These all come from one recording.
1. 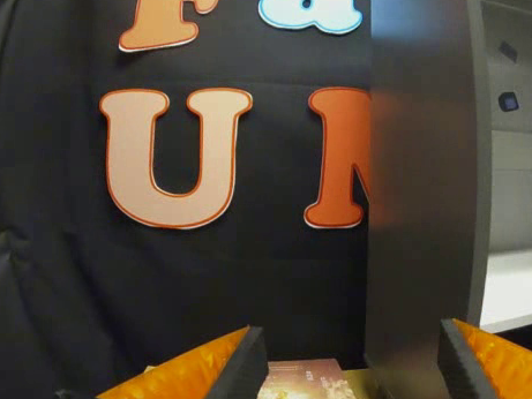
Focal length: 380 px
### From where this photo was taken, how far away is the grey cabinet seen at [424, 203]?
Approx. 0.361 m

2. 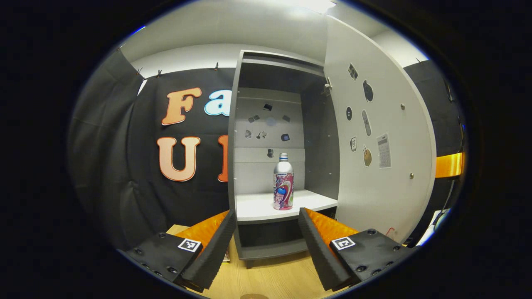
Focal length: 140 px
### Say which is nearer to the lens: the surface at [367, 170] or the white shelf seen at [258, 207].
The surface at [367, 170]

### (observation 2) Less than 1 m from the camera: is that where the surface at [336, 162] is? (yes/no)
Yes

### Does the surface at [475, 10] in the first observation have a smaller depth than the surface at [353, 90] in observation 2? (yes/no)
Yes

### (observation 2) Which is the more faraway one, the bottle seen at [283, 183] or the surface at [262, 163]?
The surface at [262, 163]

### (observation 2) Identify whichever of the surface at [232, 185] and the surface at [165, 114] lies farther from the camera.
The surface at [165, 114]

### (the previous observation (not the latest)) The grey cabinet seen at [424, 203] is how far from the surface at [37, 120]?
Approx. 0.788 m

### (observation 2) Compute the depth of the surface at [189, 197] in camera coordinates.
Approx. 0.643 m

